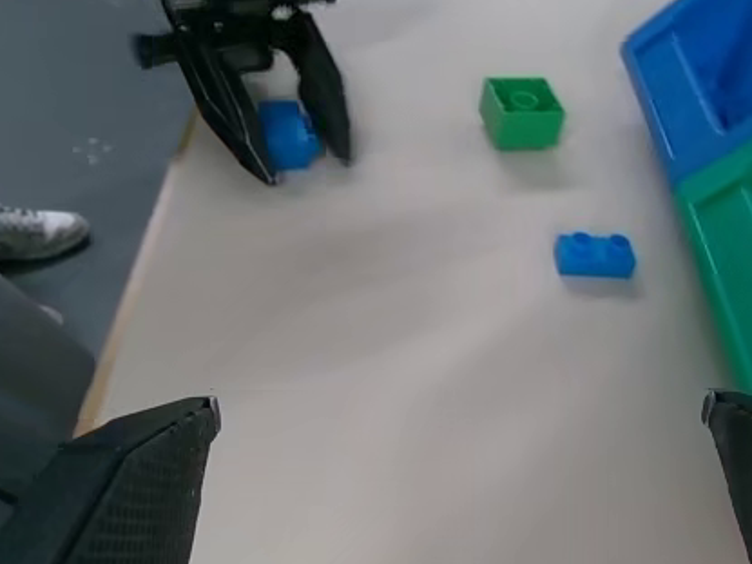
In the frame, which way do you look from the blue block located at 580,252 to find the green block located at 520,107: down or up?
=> up
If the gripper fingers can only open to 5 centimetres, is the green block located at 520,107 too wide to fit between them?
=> no
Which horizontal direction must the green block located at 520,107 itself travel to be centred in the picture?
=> left
